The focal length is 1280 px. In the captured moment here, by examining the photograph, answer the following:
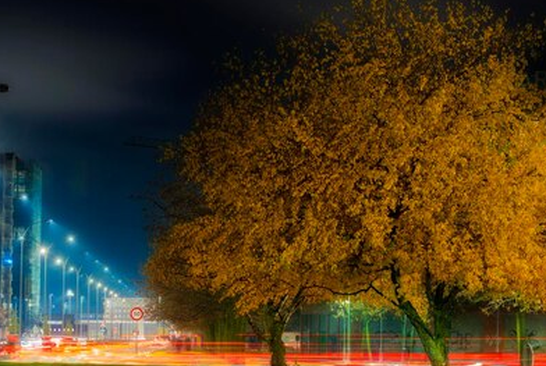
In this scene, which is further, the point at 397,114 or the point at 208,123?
the point at 208,123

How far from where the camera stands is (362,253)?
3201 centimetres

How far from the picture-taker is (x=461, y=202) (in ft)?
98.3

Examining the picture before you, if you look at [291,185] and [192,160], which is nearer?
[291,185]

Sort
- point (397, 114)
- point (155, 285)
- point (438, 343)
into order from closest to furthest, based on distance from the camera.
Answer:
point (397, 114) → point (438, 343) → point (155, 285)

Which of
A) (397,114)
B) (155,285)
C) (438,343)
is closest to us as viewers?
(397,114)

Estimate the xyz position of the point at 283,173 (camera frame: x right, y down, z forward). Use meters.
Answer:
(0.26, -0.24, 31.61)

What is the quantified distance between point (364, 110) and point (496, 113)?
137 inches

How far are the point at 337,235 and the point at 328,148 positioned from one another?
2113 millimetres

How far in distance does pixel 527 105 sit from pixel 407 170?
13.9 ft

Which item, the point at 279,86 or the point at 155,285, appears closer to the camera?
the point at 279,86

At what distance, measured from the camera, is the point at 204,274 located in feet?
122

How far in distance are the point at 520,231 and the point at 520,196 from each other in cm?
83

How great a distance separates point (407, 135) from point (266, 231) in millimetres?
4390

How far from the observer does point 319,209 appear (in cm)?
3041

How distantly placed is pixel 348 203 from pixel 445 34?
5.34m

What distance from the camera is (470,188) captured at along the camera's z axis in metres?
30.0

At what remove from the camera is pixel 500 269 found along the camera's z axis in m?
30.0

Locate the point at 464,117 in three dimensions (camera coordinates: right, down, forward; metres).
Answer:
(4.53, -1.55, 30.29)

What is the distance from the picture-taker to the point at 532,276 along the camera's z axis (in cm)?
3061

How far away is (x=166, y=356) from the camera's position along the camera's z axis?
238 ft

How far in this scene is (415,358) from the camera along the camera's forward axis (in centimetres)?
7721

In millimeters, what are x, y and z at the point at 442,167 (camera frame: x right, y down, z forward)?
(3909, -354, 29565)
